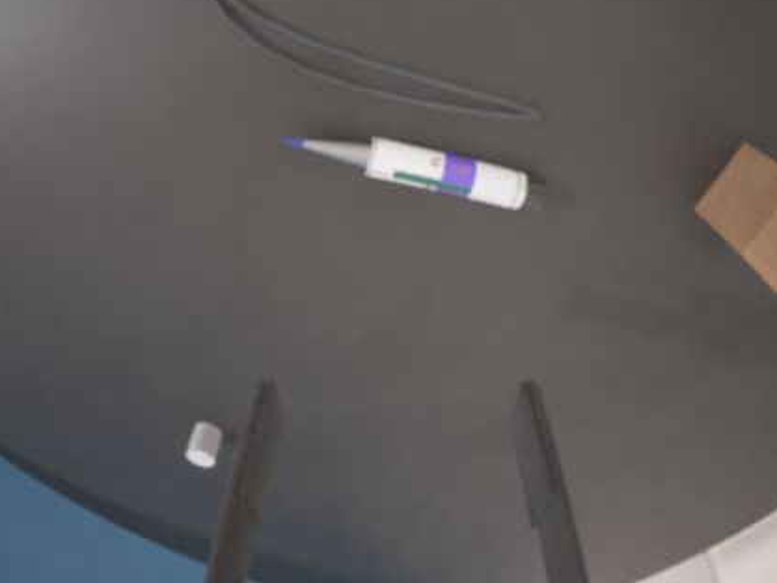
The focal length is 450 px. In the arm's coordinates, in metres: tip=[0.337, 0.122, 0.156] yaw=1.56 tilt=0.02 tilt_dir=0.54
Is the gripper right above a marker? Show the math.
Marker: pixel (433, 170)
Going straight down, the gripper lands at: (395, 244)
Error right in the image ≈ 0.014 m
Error up in the image ≈ 0.039 m
Image right, in the arm's axes = (cos(yaw), sin(yaw)) = (cos(1.56), sin(1.56)) = (0.011, 1.000)
Image up, in the arm's axes = (-sin(yaw), cos(yaw)) = (-1.000, 0.011)
Move = error right · image right + error up · image up = 0.014 · (0.011, 1.000) + 0.039 · (-1.000, 0.011) = (-0.039, 0.014) m
New position = tip + move = (0.337, 0.122) + (-0.039, 0.014) = (0.298, 0.136) m
Distance to move = √((-0.039)² + 0.014²) = 0.041 m
Lined up (within 0.02 m)? 0.041 ≥ 0.02, so no
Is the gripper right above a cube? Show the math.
Cube: pixel (764, 215)
Going straight down, the gripper lands at: (395, 244)
Error right in the image ≈ 0.151 m
Error up in the image ≈ 0.040 m
Image right, in the arm's axes = (cos(yaw), sin(yaw)) = (cos(1.56), sin(1.56)) = (0.011, 1.000)
Image up, in the arm's axes = (-sin(yaw), cos(yaw)) = (-1.000, 0.011)
Move = error right · image right + error up · image up = 0.151 · (0.011, 1.000) + 0.040 · (-1.000, 0.011) = (-0.038, 0.151) m
New position = tip + move = (0.337, 0.122) + (-0.038, 0.151) = (0.299, 0.273) m
Distance to move = √((-0.038)² + 0.151²) = 0.156 m
Lined up (within 0.02 m)? 0.156 ≥ 0.02, so no
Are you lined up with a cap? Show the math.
Cap: pixel (204, 444)
Going straight down, the gripper lands at: (395, 244)
Error right in the image ≈ -0.123 m
Error up in the image ≈ -0.135 m
Image right, in the arm's axes = (cos(yaw), sin(yaw)) = (cos(1.56), sin(1.56)) = (0.011, 1.000)
Image up, in the arm's axes = (-sin(yaw), cos(yaw)) = (-1.000, 0.011)
Move = error right · image right + error up · image up = -0.123 · (0.011, 1.000) + (-0.135) · (-1.000, 0.011) = (0.134, -0.124) m
New position = tip + move = (0.337, 0.122) + (0.134, -0.124) = (0.471, -0.002) m
Distance to move = √(0.134² + (-0.124)²) = 0.183 m
Lined up (within 0.02 m)? 0.183 ≥ 0.02, so no
